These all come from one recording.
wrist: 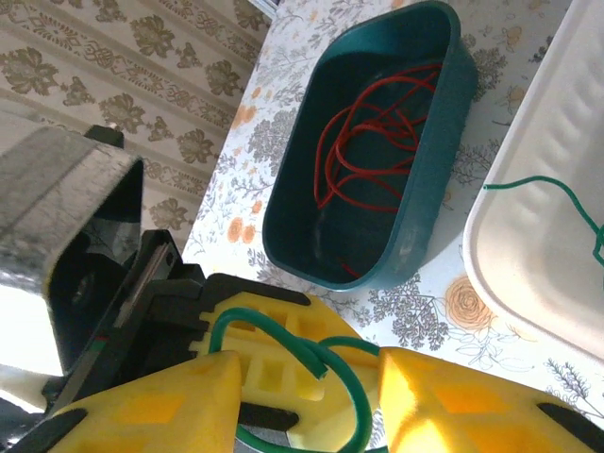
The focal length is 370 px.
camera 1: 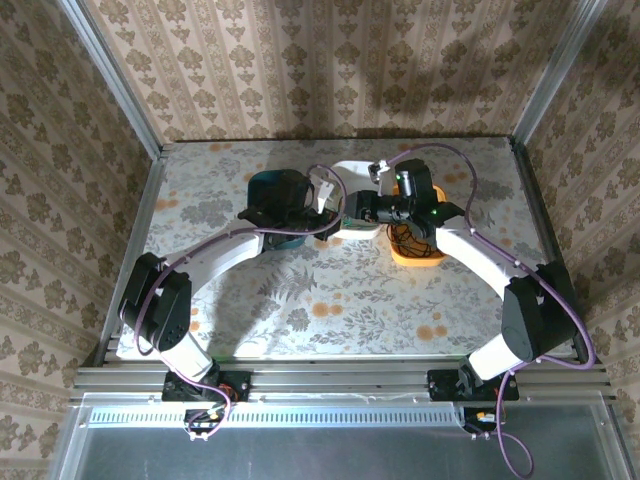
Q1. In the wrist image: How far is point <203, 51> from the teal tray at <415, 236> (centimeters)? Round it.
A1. 58

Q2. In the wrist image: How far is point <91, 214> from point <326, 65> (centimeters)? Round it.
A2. 36

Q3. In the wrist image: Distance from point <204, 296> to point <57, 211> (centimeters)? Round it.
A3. 7

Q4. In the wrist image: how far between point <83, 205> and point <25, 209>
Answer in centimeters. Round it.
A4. 1

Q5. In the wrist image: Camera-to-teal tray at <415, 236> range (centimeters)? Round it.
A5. 28

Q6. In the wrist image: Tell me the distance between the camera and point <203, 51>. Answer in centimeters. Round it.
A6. 67

